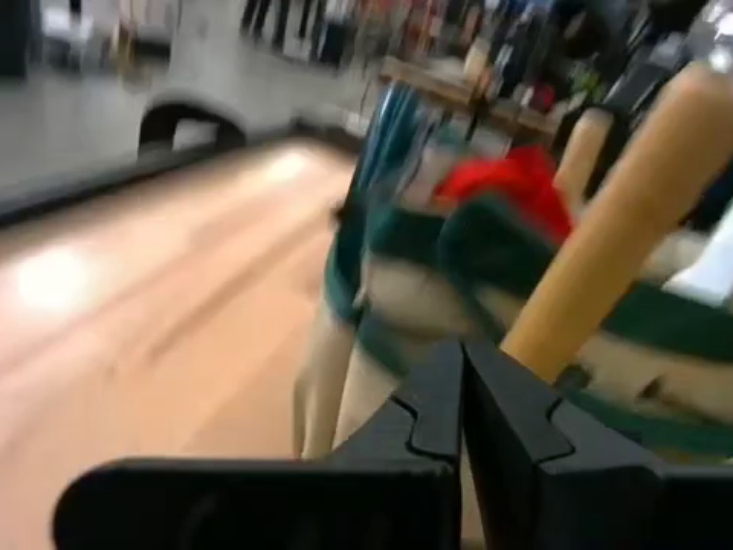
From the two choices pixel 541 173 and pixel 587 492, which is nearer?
pixel 587 492

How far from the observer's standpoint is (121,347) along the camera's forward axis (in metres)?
0.270

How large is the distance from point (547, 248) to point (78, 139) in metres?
3.034

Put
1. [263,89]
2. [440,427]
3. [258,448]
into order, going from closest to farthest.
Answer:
[440,427] < [258,448] < [263,89]

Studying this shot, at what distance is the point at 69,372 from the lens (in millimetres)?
247

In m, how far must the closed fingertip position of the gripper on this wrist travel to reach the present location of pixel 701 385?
0.080

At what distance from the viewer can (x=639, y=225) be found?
0.109 meters

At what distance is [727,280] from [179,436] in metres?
0.236

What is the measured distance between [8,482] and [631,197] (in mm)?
233

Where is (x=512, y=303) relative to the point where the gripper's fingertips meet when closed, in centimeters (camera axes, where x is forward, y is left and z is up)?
(3.0, -2.1, 1.2)

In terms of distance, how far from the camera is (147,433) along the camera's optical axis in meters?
0.228

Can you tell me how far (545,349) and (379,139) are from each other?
122mm

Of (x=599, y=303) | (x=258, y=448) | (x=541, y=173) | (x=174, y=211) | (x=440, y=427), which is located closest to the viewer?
(x=440, y=427)

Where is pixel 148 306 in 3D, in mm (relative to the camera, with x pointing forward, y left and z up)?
(303, 127, -19)

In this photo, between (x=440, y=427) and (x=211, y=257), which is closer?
(x=440, y=427)

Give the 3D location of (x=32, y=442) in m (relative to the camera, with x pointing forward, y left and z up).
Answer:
(0.211, 0.134, -0.068)

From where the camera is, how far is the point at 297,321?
32.8 centimetres

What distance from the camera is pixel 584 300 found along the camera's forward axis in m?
0.114

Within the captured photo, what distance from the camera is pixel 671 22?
401mm

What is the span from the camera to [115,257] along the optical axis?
33.7 cm

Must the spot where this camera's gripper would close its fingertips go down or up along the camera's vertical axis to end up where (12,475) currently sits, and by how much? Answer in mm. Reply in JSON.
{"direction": "down", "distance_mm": 56}

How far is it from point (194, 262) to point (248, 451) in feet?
0.546

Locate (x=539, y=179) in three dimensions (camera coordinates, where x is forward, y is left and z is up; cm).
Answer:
(19.1, -6.9, 3.8)

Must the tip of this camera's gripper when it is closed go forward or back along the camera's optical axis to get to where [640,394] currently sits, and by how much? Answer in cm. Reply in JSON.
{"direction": "forward", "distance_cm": 2.5}

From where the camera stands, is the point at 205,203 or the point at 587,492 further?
the point at 205,203

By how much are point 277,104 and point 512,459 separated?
431.7cm

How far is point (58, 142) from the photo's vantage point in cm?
257.1
